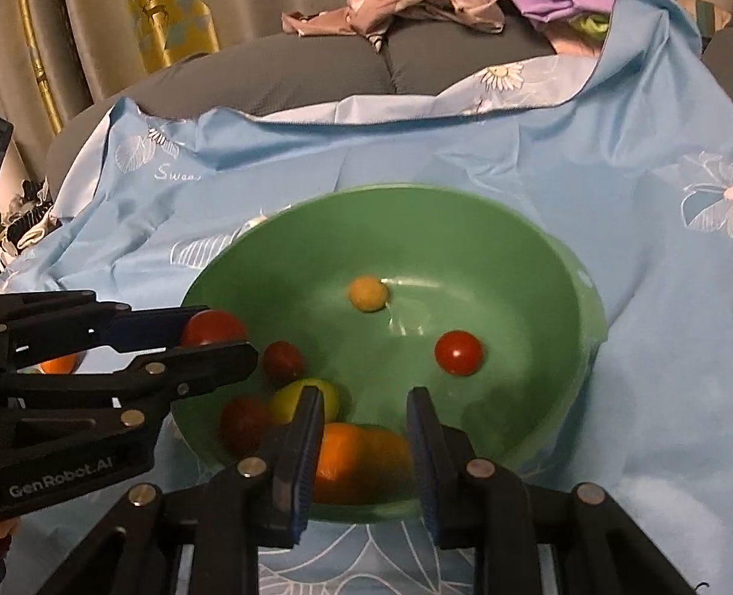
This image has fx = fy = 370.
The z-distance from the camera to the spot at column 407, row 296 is 26 cm.
